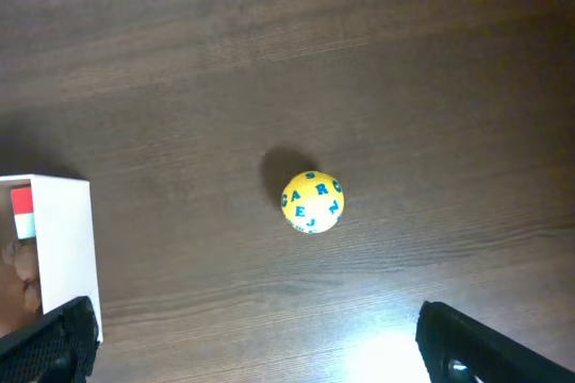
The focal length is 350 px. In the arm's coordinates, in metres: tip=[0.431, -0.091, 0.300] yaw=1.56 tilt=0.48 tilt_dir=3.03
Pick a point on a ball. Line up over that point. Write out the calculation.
Ball: at (313, 192)
Where the gripper would land: (249, 234)
Error right in the picture ~ 0.062 m
Error up in the picture ~ 0.047 m
Picture right, in the arm's axes = (cos(yaw), sin(yaw)) = (cos(1.56), sin(1.56)) = (0.011, 1.000)
Picture up, in the arm's axes = (-sin(yaw), cos(yaw)) = (-1.000, 0.011)
Move = error right * picture right + error up * picture up = 0.062 * (0.011, 1.000) + 0.047 * (-1.000, 0.011) = (-0.046, 0.063) m
New position = tip + move = (0.431, -0.091) + (-0.046, 0.063) = (0.385, -0.028) m
Distance to move = sqrt((-0.046)**2 + 0.063**2) = 0.078 m
Lined up before the move (within 0.02 m)? 0.078 >= 0.02, so no
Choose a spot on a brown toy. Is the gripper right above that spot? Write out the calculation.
Brown toy: at (5, 292)
Where the gripper would land: (249, 234)
Error right in the picture ~ -0.235 m
Error up in the picture ~ -0.052 m
Picture right, in the arm's axes = (cos(yaw), sin(yaw)) = (cos(1.56), sin(1.56)) = (0.011, 1.000)
Picture up, in the arm's axes = (-sin(yaw), cos(yaw)) = (-1.000, 0.011)
Move = error right * picture right + error up * picture up = -0.235 * (0.011, 1.000) + (-0.052) * (-1.000, 0.011) = (0.049, -0.236) m
New position = tip + move = (0.431, -0.091) + (0.049, -0.236) = (0.480, -0.327) m
Distance to move = sqrt(0.049**2 + (-0.236)**2) = 0.241 m
Lined up (within 0.02 m)? 0.241 >= 0.02, so no
